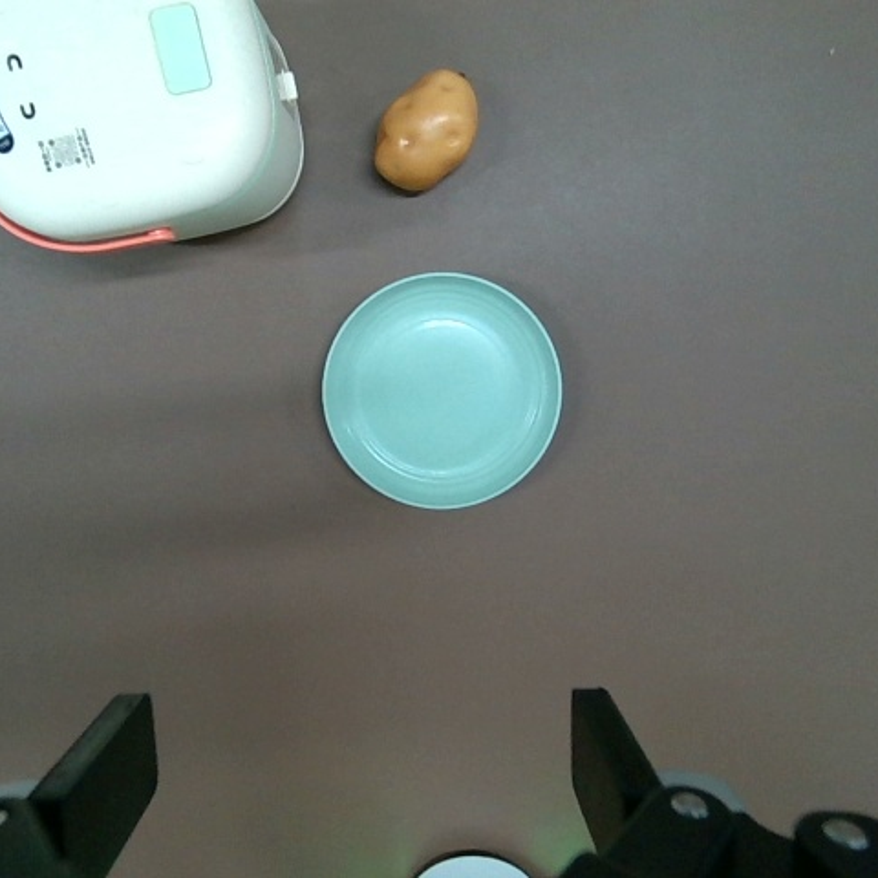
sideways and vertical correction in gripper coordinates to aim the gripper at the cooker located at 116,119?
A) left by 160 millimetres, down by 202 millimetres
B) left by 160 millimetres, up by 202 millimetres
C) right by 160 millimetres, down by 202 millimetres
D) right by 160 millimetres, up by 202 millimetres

B

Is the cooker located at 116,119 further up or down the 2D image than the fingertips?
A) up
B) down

A

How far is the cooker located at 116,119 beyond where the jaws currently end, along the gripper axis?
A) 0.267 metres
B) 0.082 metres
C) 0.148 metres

A

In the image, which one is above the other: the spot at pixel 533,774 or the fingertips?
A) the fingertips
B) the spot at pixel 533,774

A

